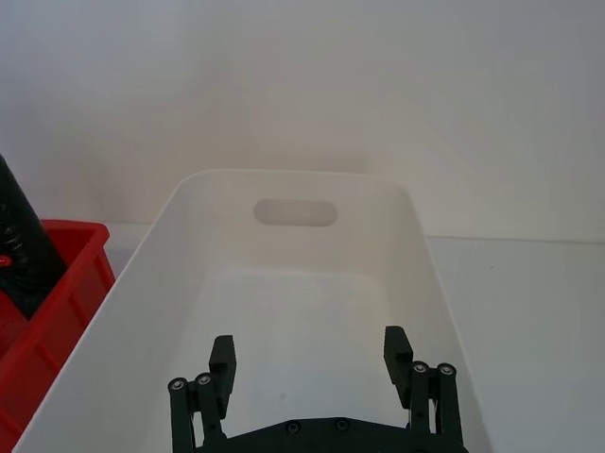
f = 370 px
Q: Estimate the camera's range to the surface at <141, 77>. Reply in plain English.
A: That's 35.3 cm.
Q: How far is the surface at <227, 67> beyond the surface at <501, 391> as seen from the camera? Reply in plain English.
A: Estimated 4.8 cm.
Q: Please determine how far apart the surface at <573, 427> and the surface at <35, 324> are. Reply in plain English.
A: Best guess: 39.4 cm.
